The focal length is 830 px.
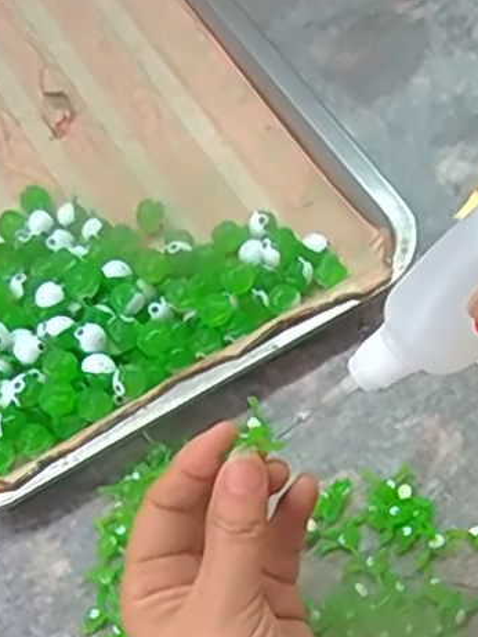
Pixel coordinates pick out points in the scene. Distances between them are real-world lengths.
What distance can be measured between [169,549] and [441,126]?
0.946 feet

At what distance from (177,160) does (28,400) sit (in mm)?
160

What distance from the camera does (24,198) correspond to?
17.17 inches

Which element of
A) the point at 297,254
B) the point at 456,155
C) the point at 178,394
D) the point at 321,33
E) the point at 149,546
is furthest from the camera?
the point at 321,33

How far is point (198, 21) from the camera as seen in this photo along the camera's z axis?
0.497 m

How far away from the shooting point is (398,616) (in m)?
0.329

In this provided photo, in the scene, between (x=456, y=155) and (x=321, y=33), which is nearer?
(x=456, y=155)

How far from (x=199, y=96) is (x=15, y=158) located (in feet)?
0.347

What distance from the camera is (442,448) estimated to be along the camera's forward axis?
0.374 meters

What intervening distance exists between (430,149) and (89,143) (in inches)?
7.23

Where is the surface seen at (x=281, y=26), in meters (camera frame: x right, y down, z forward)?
(0.024, -0.165, 0.502)

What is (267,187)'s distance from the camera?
44.6 cm

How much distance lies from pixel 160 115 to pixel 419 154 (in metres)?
0.141

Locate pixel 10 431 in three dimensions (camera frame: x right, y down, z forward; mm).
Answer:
(-103, 52, 372)

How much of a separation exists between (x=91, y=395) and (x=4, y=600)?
0.316 feet

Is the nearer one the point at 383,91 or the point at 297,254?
the point at 297,254

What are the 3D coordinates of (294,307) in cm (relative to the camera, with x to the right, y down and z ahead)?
(2.6, -0.4, 38.6)

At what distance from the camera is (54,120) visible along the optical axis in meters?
0.475

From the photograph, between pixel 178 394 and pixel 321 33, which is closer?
pixel 178 394

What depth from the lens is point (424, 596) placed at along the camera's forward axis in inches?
13.30

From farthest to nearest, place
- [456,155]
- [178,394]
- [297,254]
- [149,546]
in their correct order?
[456,155] > [297,254] > [178,394] > [149,546]

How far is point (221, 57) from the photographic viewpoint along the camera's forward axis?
0.486m

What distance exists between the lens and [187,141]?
0.463 metres
